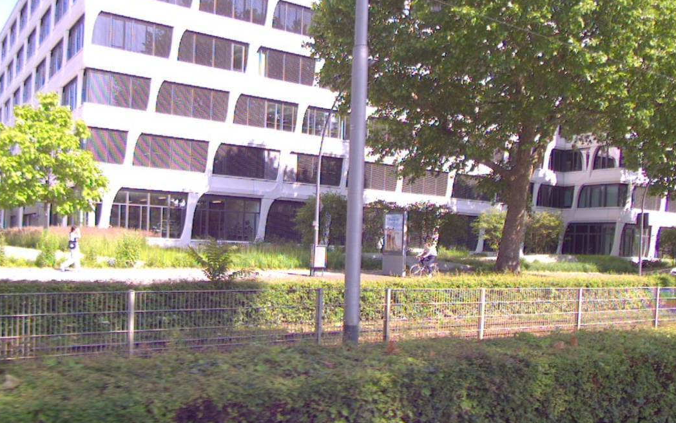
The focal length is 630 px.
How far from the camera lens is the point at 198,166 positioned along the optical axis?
43.3 meters

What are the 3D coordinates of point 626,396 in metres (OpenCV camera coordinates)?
(2.16, 1.35, 5.01)

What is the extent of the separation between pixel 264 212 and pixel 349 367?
43139 mm

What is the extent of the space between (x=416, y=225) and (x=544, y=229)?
14.2m

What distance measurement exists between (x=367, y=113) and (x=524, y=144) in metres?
25.1

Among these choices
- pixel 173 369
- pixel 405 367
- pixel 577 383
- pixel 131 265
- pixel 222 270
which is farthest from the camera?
pixel 131 265

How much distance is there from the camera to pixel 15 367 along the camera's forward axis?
6.58m

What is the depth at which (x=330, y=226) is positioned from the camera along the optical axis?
120ft

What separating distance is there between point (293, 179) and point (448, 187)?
53.5 feet

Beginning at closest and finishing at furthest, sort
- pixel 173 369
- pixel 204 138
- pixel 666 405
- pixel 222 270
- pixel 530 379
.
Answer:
pixel 530 379 < pixel 666 405 < pixel 173 369 < pixel 222 270 < pixel 204 138

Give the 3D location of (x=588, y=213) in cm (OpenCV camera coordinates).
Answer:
(2375, 26, 6446)

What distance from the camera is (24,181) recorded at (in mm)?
28569

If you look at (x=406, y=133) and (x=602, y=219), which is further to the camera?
(x=602, y=219)

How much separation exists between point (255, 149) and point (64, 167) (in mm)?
19519

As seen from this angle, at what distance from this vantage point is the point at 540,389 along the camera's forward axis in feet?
14.2

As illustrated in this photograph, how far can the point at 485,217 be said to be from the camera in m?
49.1

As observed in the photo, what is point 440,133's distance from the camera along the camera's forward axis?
3648cm

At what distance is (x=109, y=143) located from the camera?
3949 centimetres

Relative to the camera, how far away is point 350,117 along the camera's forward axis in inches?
329

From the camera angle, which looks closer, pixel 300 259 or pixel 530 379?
pixel 530 379

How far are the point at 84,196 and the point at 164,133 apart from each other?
13.7 metres

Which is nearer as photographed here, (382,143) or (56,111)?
(56,111)

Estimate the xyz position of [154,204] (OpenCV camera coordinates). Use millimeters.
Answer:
(-16602, -714, 56013)
